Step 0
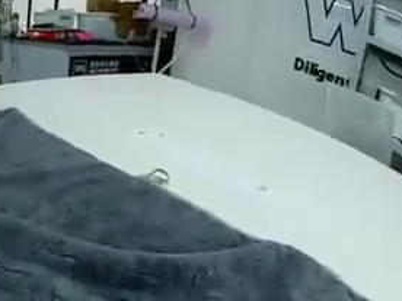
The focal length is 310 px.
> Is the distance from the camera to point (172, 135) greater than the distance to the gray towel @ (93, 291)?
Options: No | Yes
Yes
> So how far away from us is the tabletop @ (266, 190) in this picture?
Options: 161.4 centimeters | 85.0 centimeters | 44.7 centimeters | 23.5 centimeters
44.7 centimeters
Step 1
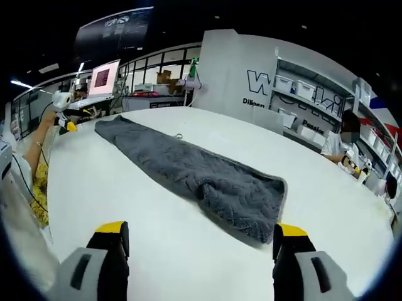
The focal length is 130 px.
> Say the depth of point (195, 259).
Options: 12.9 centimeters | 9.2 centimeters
12.9 centimeters
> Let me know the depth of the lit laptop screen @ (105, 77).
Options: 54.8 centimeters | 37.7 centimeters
54.8 centimeters
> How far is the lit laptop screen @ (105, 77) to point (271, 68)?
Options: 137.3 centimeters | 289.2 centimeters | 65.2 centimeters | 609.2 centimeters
289.2 centimeters
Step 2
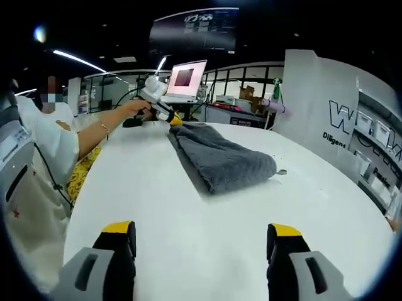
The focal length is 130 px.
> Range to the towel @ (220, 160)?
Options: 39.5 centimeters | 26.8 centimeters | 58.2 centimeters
26.8 centimeters
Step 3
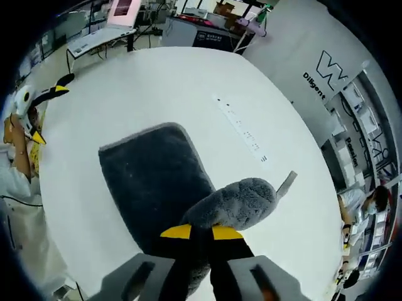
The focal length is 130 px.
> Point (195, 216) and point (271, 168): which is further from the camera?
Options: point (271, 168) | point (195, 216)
point (271, 168)
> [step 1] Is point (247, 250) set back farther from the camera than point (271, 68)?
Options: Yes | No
No
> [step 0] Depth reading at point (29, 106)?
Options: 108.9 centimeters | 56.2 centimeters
56.2 centimeters
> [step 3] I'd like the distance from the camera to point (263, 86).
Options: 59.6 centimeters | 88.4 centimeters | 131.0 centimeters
59.6 centimeters
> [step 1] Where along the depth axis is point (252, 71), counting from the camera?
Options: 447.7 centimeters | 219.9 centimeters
219.9 centimeters
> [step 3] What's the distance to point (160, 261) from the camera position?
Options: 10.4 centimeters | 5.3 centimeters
5.3 centimeters
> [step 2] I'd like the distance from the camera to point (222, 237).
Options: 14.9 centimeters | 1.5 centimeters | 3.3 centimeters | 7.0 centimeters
14.9 centimeters
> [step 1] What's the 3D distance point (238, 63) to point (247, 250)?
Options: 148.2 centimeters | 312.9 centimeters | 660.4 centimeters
312.9 centimeters
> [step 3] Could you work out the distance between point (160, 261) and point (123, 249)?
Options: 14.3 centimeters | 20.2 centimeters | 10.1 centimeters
20.2 centimeters
